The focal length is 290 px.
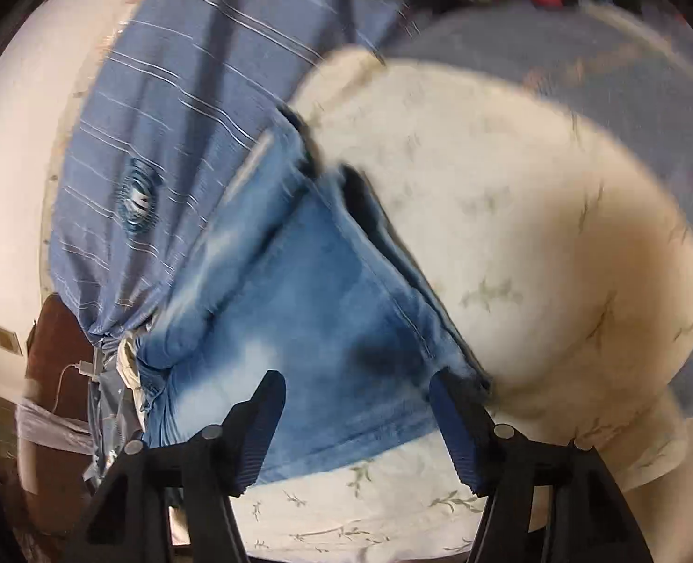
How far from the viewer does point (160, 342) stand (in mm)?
332

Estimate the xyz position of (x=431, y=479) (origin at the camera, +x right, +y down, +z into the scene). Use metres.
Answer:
(0.038, 0.089, 0.104)

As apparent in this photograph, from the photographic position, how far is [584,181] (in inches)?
3.56

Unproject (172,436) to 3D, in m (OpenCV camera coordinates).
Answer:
(-0.256, 0.220, 0.319)

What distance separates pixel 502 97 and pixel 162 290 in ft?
2.119

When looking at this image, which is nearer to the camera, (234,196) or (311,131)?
(311,131)

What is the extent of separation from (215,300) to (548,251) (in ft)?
0.898

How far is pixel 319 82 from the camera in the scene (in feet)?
0.917

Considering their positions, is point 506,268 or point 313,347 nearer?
point 506,268

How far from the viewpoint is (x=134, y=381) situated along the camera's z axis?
501 millimetres

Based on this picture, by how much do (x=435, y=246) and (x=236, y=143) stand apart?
37.2 centimetres

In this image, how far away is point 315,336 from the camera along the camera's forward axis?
166mm

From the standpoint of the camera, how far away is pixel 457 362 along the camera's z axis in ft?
0.356

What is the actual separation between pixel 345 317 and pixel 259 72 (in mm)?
385

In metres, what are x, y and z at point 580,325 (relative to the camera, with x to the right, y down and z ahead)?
(0.088, 0.015, 0.082)

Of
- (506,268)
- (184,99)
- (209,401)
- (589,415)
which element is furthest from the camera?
(184,99)

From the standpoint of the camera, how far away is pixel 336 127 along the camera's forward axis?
232 millimetres

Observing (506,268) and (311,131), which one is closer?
(506,268)

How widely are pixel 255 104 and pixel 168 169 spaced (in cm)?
19.6

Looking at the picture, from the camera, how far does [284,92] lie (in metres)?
0.334

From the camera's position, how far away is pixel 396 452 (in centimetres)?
11.8

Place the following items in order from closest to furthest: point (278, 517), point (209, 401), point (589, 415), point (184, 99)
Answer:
1. point (589, 415)
2. point (278, 517)
3. point (209, 401)
4. point (184, 99)

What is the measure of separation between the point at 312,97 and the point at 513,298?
299 millimetres
